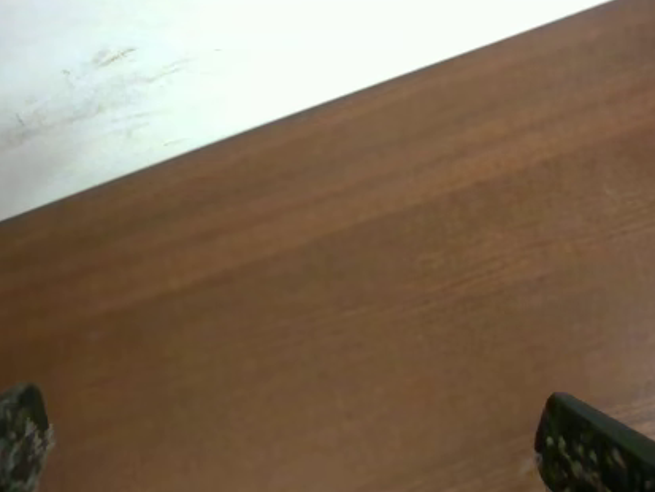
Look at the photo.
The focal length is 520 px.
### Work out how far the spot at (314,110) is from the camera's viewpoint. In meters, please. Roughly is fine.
0.58 meters from the camera.

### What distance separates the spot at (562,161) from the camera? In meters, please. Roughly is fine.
Roughly 0.52 meters.

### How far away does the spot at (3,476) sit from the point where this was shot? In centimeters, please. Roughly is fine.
The depth is 8 centimeters.

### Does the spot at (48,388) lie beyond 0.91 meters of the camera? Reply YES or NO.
NO

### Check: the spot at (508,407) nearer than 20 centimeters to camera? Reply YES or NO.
NO

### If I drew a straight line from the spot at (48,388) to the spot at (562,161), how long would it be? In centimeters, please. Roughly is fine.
I'd say 57 centimeters.

